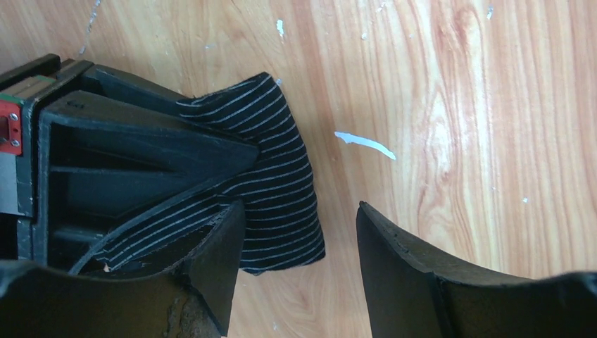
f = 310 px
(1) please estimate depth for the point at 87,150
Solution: 0.120 m
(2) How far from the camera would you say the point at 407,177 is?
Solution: 0.161 m
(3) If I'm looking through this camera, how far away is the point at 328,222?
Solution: 0.178 m
